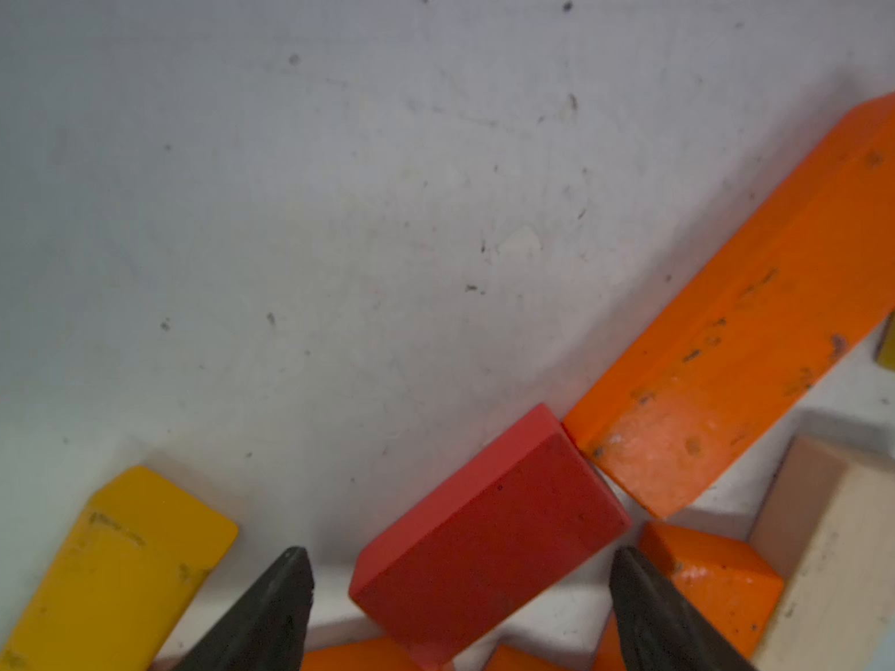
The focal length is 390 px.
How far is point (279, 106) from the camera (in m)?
0.08
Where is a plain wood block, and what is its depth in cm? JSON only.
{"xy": [855, 512], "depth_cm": 8.8}
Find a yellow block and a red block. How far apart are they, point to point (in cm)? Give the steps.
Yellow block: at (147, 541), depth ~ 8.3 cm
Red block: at (526, 512), depth ~ 8.7 cm
Difference in the image plane ~ 8.2 cm
Depth difference = 8.7 - 8.3 = 0.4 cm
Distance = sqrt(difference in the image plane**2 + depth difference**2) = sqrt(8.2**2 + 0.4**2) = 8.2 cm
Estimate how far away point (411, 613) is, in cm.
9.2
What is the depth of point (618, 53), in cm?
7.5
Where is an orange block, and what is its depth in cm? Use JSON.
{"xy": [874, 211], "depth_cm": 7.4}
